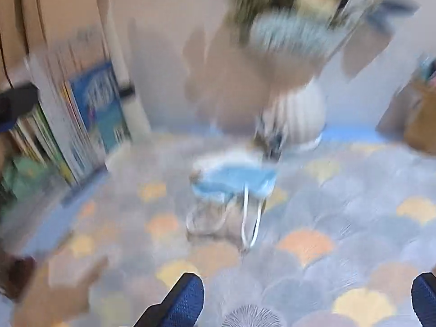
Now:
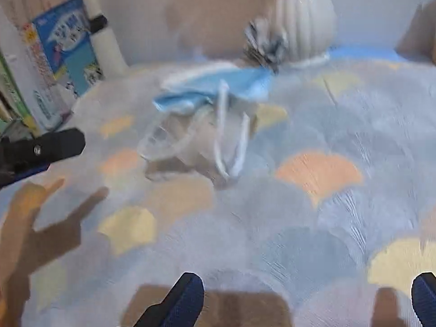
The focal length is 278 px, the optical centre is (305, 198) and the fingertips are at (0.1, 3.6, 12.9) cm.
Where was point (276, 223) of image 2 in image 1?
[278, 277]
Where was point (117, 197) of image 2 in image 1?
[165, 253]
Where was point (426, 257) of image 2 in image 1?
[369, 301]
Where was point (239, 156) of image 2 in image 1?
[254, 231]
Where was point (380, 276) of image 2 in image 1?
[340, 311]
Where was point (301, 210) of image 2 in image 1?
[294, 268]
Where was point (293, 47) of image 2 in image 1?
[292, 135]
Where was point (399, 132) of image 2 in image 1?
[364, 211]
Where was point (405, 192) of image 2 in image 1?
[362, 257]
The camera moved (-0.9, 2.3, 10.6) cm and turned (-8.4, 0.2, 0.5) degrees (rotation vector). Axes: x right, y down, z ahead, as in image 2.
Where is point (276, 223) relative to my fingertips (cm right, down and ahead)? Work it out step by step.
Same point in image 1: (278, 277)
Lens distortion: too large to triangulate
Depth by eye ≈ 16.5 cm
Right of the camera = (x - centre x) · depth / focal length = (276 - 305) · 16.5 / 278 = -1.7 cm
Down from the camera = (y - centre y) · depth / focal length = (223 - 198) · 16.5 / 278 = 1.5 cm
Offset = (right, down, depth) - fingertips = (-1.7, 1.5, 16.5) - (0.1, 3.6, 12.9) = (-1.8, -2.1, 3.6) cm
Would closing now pinch that exact spot? no
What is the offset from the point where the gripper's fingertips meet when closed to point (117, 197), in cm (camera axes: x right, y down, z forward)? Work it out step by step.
Same point in image 1: (165, 253)
Lens distortion: too large to triangulate
Depth by eye ≈ 19.2 cm
Right of the camera ≈ -15.5 cm
Down from the camera ≈ -0.1 cm
Offset = (right, down, depth) - fingertips = (-15.5, -0.1, 19.2) - (0.1, 3.6, 12.9) = (-15.6, -3.7, 6.3) cm
Would closing now pinch that exact spot? no
